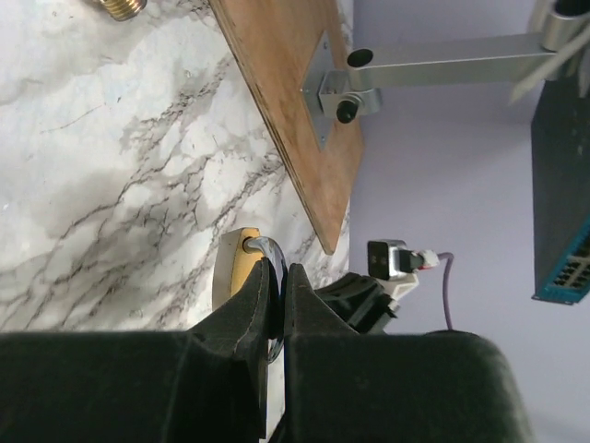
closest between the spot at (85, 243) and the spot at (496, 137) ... The spot at (85, 243)
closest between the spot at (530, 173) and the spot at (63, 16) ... The spot at (63, 16)
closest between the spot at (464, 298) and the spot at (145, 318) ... The spot at (145, 318)
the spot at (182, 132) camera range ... 23.9 centimeters
